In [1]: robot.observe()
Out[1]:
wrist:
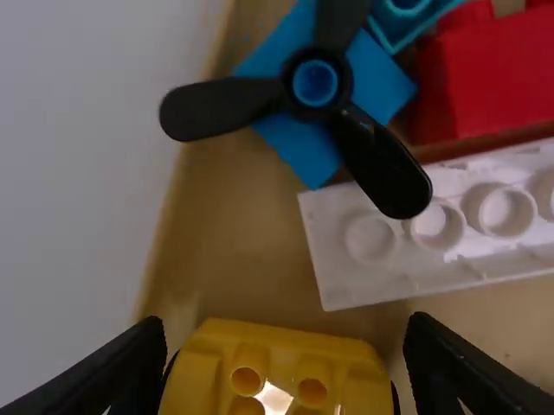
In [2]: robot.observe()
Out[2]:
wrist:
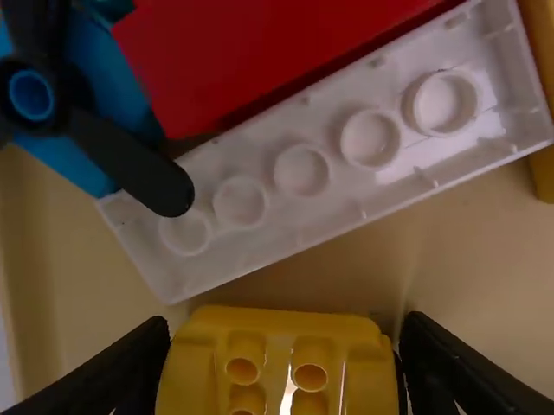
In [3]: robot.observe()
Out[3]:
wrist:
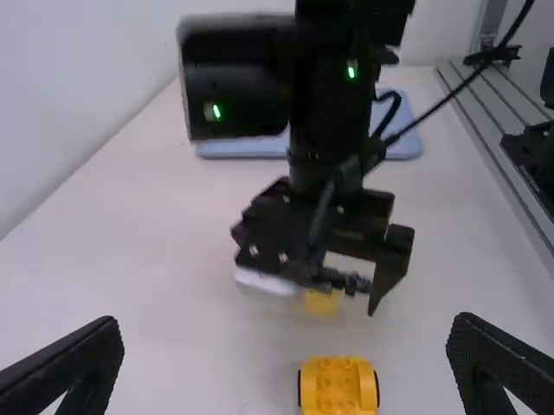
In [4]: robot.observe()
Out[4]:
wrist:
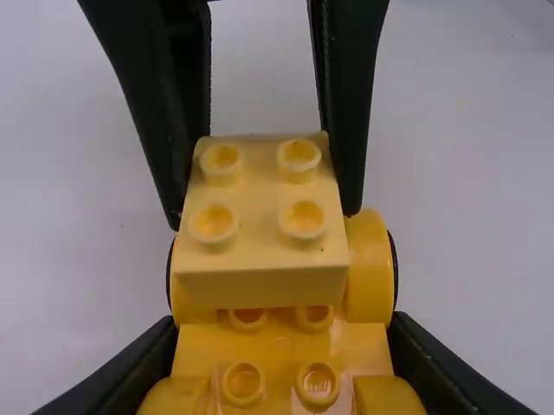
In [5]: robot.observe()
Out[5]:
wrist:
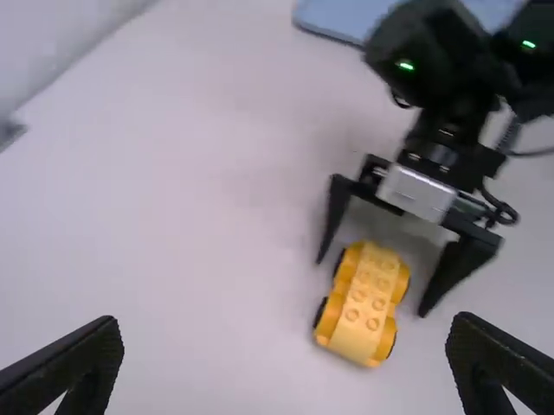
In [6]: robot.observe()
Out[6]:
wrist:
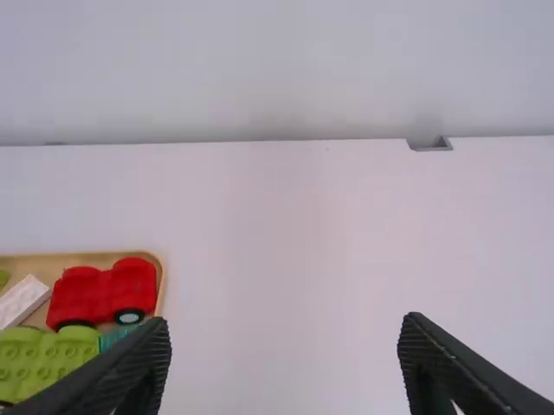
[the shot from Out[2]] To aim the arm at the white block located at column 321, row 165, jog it 0.7 centimeters right and 4.9 centimeters up.
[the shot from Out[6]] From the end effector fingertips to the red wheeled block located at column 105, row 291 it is 28.1 centimeters.
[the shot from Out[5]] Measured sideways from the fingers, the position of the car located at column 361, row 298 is 5.7 centimeters right.
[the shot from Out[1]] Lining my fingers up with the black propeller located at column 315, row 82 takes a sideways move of 0.6 centimeters right.
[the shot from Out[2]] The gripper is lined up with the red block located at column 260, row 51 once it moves 0.4 centimeters left and 7.2 centimeters up.
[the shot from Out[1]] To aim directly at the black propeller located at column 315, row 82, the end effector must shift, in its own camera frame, up.
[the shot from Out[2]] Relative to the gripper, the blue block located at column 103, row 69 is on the left.
